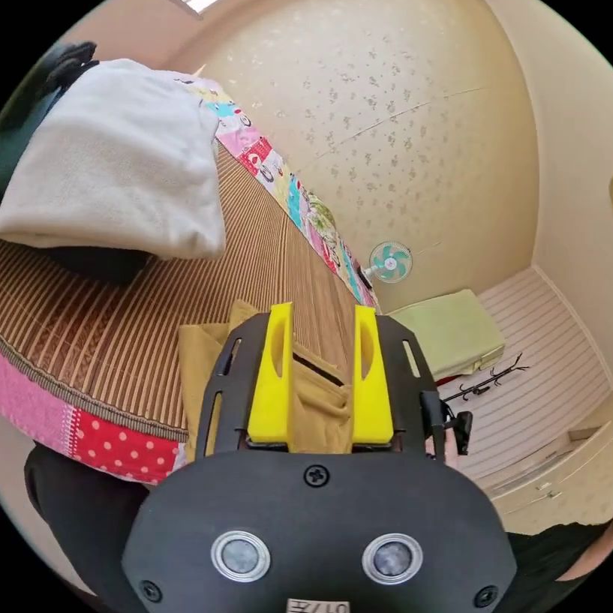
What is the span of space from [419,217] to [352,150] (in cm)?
103.1

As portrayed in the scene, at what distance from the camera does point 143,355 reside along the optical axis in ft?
0.80

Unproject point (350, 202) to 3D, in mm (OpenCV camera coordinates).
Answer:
(420, -1025, 1922)

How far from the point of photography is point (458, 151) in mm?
1435

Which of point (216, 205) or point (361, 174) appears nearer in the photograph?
point (216, 205)

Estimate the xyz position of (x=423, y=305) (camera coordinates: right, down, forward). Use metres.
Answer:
(1.790, -0.017, 2.938)

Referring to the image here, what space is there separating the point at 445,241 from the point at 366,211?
3.715ft

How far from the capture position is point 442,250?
7.504 ft

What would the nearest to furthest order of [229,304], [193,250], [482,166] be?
[193,250]
[229,304]
[482,166]

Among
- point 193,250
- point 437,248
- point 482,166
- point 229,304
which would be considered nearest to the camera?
point 193,250

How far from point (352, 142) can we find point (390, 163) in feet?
1.37

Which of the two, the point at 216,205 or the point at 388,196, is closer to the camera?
the point at 216,205

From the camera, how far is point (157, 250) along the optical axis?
0.735 feet

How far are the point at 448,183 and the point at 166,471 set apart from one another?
8.944 ft

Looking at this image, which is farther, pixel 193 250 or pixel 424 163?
pixel 424 163

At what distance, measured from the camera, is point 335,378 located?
0.67 m

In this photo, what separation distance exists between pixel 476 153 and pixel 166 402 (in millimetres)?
2872

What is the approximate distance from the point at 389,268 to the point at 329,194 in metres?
0.97

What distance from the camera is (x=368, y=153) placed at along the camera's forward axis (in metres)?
1.58

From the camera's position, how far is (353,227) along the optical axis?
83.14 inches

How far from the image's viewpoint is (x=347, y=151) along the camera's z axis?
1580mm

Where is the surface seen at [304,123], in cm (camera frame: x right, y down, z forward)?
(-5.3, -154.0, 139.9)

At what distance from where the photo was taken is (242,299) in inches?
19.31
